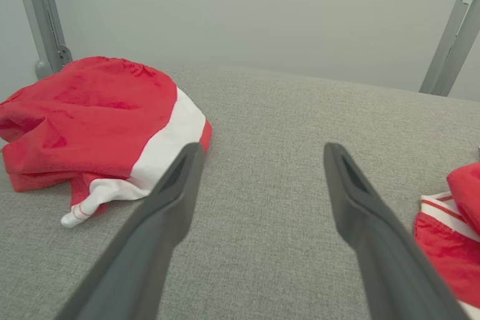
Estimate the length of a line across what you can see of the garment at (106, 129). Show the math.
True size ≈ 18.0 cm
Endpoints: (10, 180), (181, 90)
Size in pixels = √((181 − 10)² + (180 − 90)²) = 193 px
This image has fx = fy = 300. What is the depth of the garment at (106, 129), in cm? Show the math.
Depth = focal length × true size / size in pixels = 300 × 18.0 / 193 = 28.0 cm
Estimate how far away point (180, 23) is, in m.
0.753
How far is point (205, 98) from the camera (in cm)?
37.8
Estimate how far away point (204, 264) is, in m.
0.201
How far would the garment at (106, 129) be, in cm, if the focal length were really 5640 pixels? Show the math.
Depth = focal length × true size / size in pixels = 5640 × 18.0 / 193 = 526.0 cm
